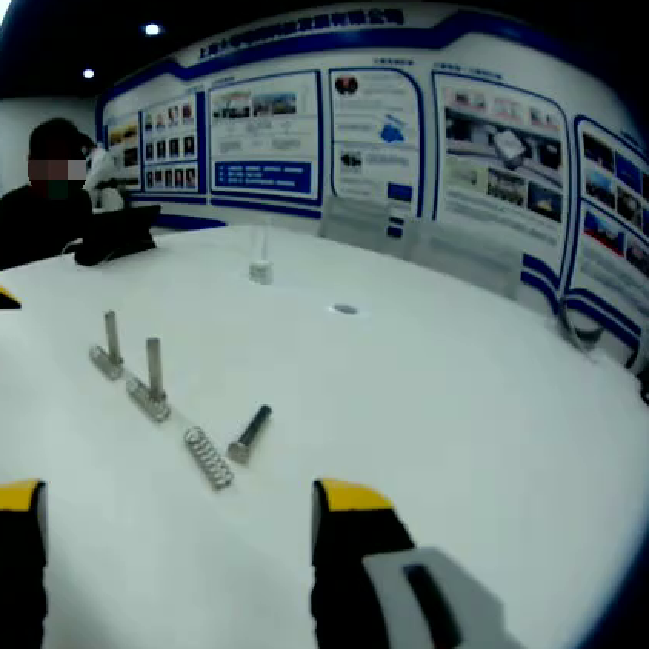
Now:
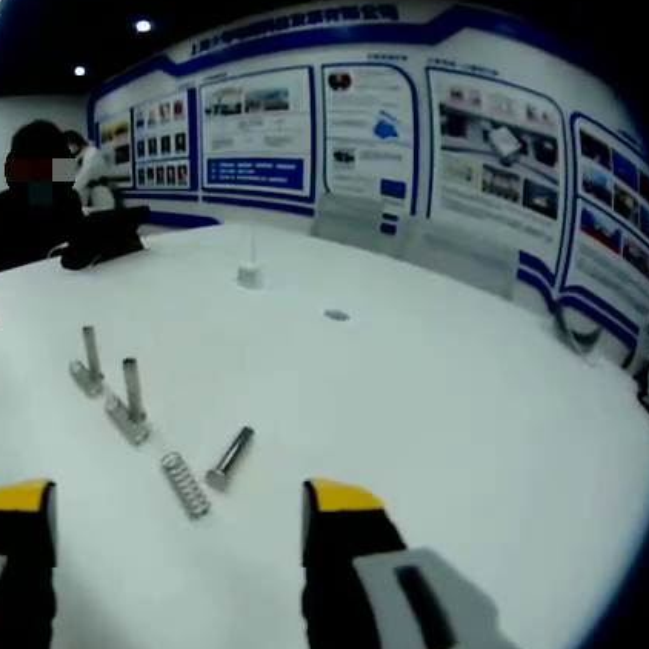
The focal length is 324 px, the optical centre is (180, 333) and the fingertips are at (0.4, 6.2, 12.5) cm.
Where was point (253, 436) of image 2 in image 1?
[270, 415]
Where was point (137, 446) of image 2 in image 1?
[159, 423]
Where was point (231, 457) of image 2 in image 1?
[251, 432]
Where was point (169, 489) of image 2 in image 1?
[192, 462]
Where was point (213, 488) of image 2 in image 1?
[234, 461]
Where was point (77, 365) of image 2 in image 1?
[97, 350]
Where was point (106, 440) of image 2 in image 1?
[127, 419]
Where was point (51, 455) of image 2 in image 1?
[69, 438]
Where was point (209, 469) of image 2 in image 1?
[231, 443]
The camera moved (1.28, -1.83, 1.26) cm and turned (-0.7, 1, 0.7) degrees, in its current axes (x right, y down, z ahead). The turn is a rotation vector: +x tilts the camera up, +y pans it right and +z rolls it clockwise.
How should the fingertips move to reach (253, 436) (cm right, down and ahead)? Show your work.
Same point in image 1: (270, 415)
Lens distortion: small
Without the rotation = (270, 415) rotated by (0.7, -1, -0.7) degrees = (265, 409)
Disparity in y = 409 - 436 = -27 px
Pixels from centre = 409 - 333 = 76 px
Depth = (focal length × move down - pixels from centre × move ahead) / disparity = (324 × (-1.83) - 76 × 1.26) / (-27) = (-592.92 - 95.76) / (-27) = -688.68 / (-27) = 25.5 cm
Right of the camera ≈ 6.0 cm
Down from the camera ≈ 8.6 cm
From the fingertips = (right, down, depth) - fingertips = (6.0, 8.6, 25.5) - (0.4, 6.2, 12.5) = (5.6, 2.4, 13.0) cm
If I closed now, would that point be between the fingertips? no
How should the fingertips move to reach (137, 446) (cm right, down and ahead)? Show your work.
Same point in image 1: (159, 423)
Lens distortion: too large to triangulate
Estimated depth ≈ 24.1 cm
Right of the camera ≈ -3.4 cm
Down from the camera ≈ 8.9 cm
From the fingertips = (right, down, depth) - fingertips = (-3.4, 8.9, 24.1) - (0.4, 6.2, 12.5) = (-3.8, 2.7, 11.6) cm
If I closed now, would that point be between the fingertips? no
